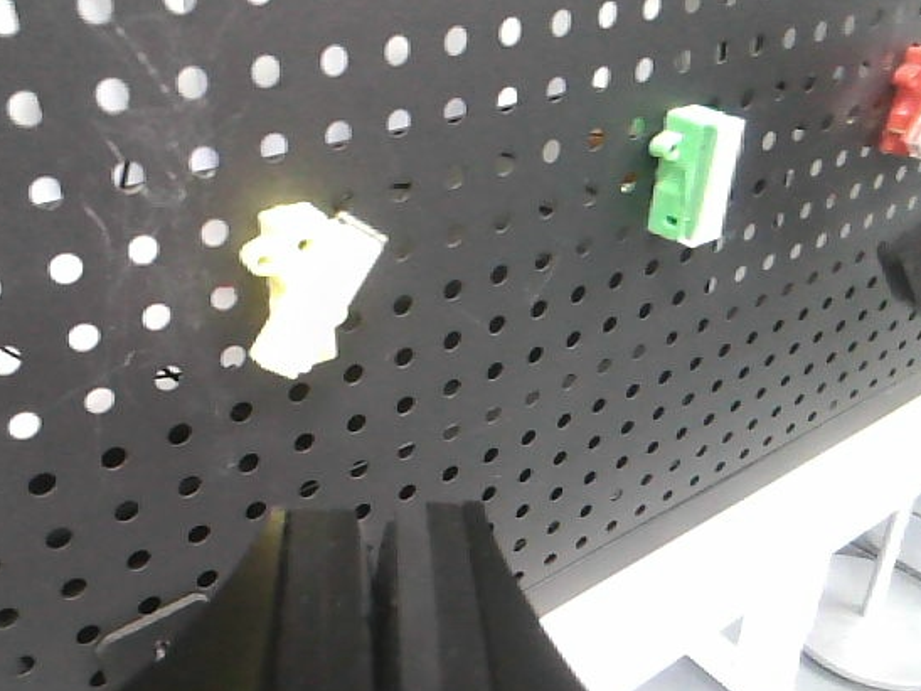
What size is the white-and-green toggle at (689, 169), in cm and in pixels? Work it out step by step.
Physical size ≈ 3.8 cm
Opposite edges: (673, 241), (704, 107)
Size in pixels = √((704 − 673)² + (241 − 107)²) = 138 px
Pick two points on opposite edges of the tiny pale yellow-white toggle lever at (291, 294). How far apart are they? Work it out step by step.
Physical size ≈ 3.7 cm
Opposite edges: (260, 366), (326, 216)
Size in pixels = √((326 − 260)² + (366 − 216)²) = 164 px
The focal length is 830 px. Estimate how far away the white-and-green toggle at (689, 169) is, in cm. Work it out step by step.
Depth = focal length × physical size ÷ size in pixels = 830 × 3.8 ÷ 138 = 22.9 cm
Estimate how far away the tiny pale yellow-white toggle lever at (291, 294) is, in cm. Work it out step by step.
Depth = focal length × physical size ÷ size in pixels = 830 × 3.7 ÷ 164 = 18.7 cm
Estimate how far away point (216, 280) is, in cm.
19.0
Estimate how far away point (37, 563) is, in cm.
19.4
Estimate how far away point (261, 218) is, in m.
0.187
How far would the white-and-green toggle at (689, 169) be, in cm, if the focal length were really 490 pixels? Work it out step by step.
Depth = focal length × physical size ÷ size in pixels = 490 × 3.8 ÷ 138 = 13.5 cm
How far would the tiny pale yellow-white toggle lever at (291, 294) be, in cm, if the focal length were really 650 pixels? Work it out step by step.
Depth = focal length × physical size ÷ size in pixels = 650 × 3.7 ÷ 164 = 14.7 cm
